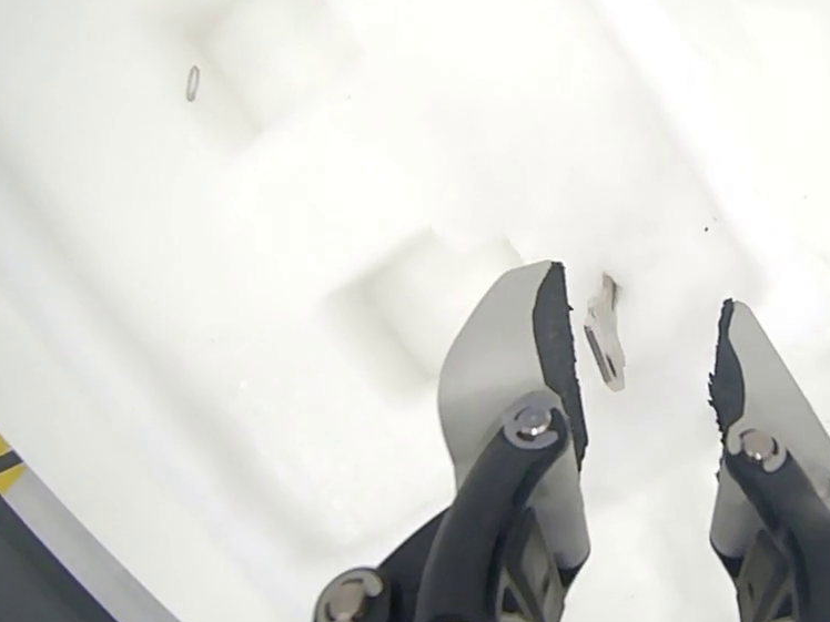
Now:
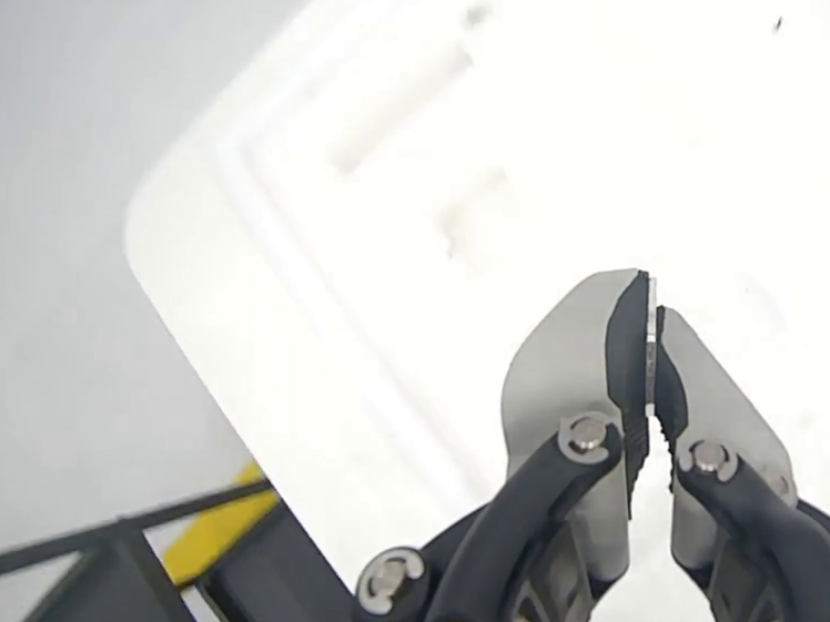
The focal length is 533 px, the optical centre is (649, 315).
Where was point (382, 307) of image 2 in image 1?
[79, 157]
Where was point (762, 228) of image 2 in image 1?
[720, 72]
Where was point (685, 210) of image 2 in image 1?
[597, 23]
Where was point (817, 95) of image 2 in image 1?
out of view
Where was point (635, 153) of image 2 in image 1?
out of view
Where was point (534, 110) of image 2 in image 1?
out of view
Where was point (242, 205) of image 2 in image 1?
out of view
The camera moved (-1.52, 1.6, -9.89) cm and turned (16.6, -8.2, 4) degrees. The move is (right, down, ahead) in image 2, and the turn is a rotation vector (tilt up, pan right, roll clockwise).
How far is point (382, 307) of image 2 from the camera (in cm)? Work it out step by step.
In image 1: (79, 157)
Lens distortion: too large to triangulate
Depth ≈ 28.9 cm
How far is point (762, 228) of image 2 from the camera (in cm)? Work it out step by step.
In image 1: (720, 72)
Lens distortion: small
Without the rotation = (720, 72) rotated by (-16.6, 8.2, -4) degrees = (779, 231)
Shift in x = 779 - 762 = 17 px
Pixels from centre = 779 - 649 = 130 px
Depth = (focal length · move right - pixels from centre · move ahead) / shift = (533 · (-1.52) - 130 · (-9.89)) / 17 = (-810.16 - (-1285.7)) / 17 = 475.54 / 17 = 28.0 cm
